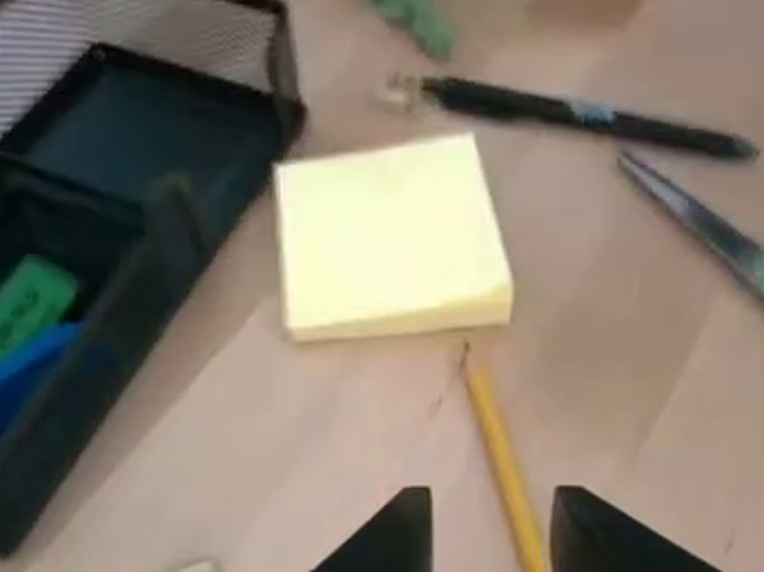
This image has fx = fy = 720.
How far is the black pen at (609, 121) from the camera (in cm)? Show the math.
Real size: about 15.8 cm
Endpoints: (390, 84), (756, 147)
Apparent size = sqrt((756 - 390)^2 + (147 - 84)^2) = 371 px
Distance from the camera = focal length * real size / apparent size = 720 * 15.8 / 371 = 30.7 cm
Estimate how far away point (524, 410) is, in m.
0.244
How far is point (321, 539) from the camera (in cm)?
22.0
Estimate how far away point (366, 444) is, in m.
0.236
